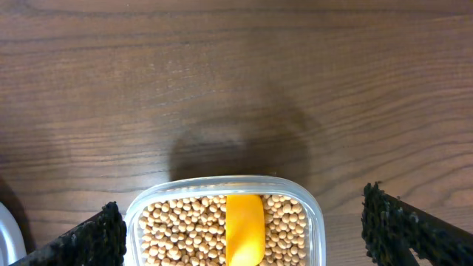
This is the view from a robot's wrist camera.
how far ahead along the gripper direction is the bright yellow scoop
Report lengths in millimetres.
Approx. 72 mm
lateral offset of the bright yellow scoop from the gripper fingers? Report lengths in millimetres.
9 mm right
